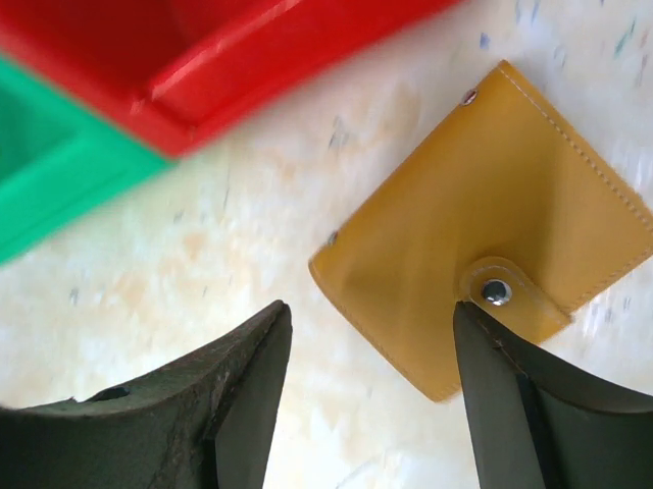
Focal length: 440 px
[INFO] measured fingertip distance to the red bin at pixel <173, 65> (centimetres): 9.8
